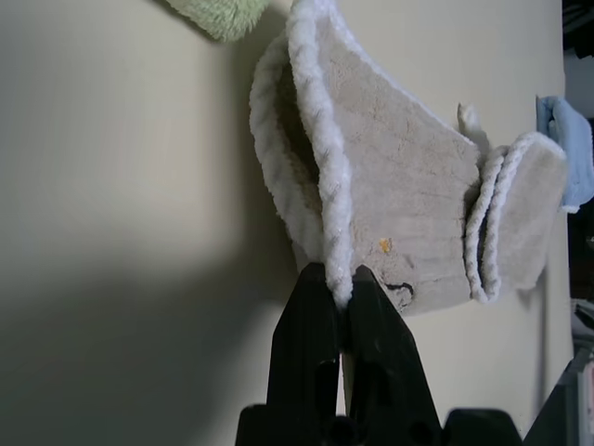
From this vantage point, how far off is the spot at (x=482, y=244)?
234 mm.
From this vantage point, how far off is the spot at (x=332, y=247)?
98 mm.
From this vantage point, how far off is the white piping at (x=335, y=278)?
95 mm.
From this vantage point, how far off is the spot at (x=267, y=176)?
116 mm.
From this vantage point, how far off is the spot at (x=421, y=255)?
170 mm.
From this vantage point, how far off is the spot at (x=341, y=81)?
127 mm.
